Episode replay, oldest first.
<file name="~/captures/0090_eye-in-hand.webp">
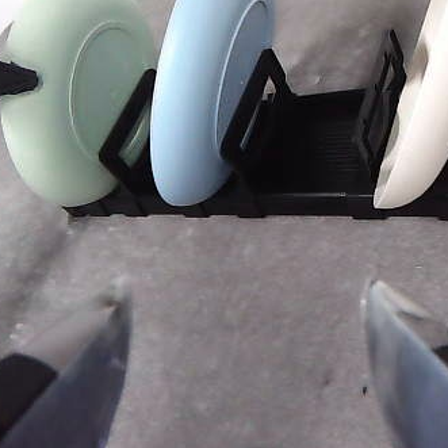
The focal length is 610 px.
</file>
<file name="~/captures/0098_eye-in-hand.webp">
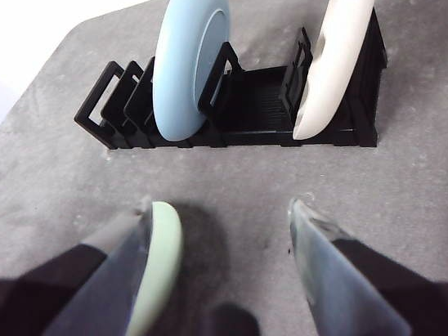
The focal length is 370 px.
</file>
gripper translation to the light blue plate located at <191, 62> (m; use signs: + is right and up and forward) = -0.03, +0.01, +0.25
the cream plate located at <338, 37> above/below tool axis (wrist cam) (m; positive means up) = +0.05
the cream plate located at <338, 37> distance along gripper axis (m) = 0.15
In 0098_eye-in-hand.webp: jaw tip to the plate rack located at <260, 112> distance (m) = 0.34
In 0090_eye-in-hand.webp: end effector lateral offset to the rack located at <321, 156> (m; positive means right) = +0.06
